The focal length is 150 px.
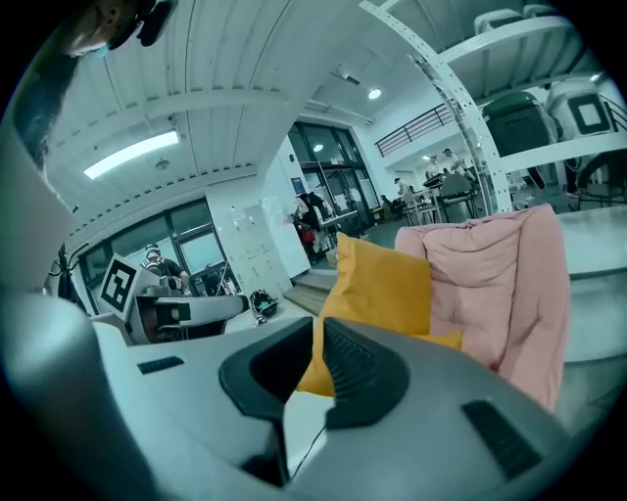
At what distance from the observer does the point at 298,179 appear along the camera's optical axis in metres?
3.573

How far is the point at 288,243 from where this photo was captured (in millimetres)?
2924

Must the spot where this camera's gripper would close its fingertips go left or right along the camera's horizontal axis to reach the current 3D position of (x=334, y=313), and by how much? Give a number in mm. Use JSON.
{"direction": "right", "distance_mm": 48}

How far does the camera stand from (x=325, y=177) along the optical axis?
14.565 ft

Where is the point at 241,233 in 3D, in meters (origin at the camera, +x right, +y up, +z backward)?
(-1.383, 0.260, -2.445)

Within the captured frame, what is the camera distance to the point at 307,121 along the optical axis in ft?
13.563

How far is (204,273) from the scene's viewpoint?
8.457 feet

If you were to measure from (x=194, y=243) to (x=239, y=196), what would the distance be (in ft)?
4.490

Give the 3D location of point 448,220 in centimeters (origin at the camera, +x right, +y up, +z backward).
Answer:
(202.9, 43.2, -187.6)

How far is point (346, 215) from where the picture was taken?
8.998ft

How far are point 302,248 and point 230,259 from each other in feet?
4.591

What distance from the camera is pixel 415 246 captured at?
573mm

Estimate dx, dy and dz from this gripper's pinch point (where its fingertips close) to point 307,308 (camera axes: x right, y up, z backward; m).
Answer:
(-0.160, -0.783, -1.835)

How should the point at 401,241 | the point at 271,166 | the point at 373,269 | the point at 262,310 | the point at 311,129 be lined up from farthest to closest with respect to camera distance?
the point at 311,129 → the point at 271,166 → the point at 262,310 → the point at 401,241 → the point at 373,269

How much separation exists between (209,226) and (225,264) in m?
0.894

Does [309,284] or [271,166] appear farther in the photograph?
[271,166]

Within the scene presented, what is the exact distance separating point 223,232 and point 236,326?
1.622 meters

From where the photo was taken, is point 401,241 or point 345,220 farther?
point 345,220

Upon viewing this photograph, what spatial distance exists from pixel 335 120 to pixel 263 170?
3.709m

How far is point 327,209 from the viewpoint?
3504mm

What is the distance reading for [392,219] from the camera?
4.777 meters

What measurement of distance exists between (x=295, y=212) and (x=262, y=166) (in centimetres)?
125.1

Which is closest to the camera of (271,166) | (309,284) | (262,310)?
(262,310)

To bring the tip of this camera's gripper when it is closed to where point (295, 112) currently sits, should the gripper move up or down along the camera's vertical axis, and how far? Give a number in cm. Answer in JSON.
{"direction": "up", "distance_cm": 190.2}

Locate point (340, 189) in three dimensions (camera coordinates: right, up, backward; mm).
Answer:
(706, 1967, -4731)

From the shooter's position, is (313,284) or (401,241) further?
(313,284)

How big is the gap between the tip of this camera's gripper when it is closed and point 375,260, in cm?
36.6
